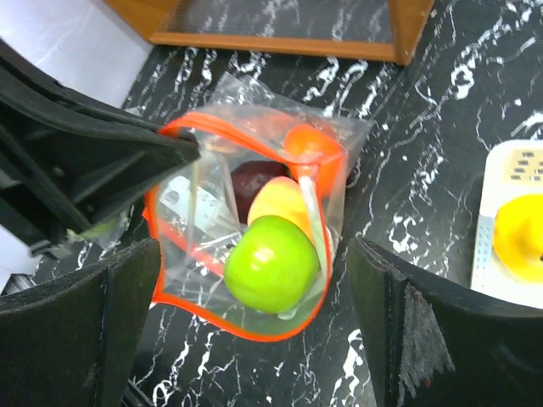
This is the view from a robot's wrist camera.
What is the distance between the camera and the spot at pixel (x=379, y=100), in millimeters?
420 mm
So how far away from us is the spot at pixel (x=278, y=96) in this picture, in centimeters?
48.9 cm
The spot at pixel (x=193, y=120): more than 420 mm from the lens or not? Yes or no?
no
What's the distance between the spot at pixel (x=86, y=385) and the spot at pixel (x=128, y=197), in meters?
0.133 m
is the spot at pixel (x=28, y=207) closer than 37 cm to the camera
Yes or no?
yes
